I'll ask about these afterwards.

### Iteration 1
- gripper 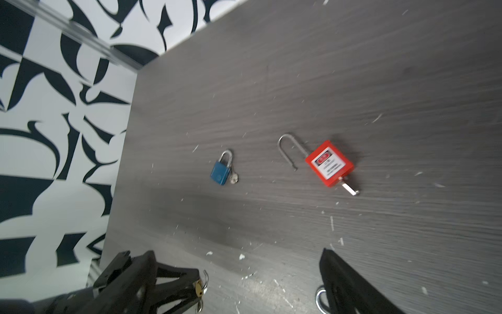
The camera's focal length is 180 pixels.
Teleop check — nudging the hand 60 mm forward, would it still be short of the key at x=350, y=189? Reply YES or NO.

YES


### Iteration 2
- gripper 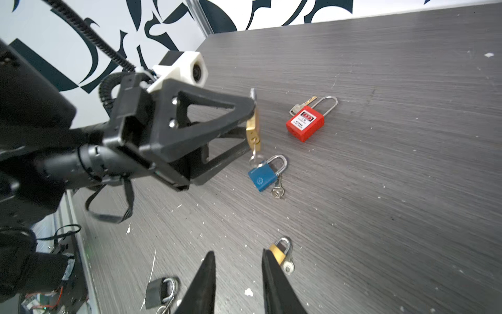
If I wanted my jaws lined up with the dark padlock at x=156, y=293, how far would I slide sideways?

left by 118 mm

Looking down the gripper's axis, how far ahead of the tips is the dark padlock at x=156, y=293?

84 mm

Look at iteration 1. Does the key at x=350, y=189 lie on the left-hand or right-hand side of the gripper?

right

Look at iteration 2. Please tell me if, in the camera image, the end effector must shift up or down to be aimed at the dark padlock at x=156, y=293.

down

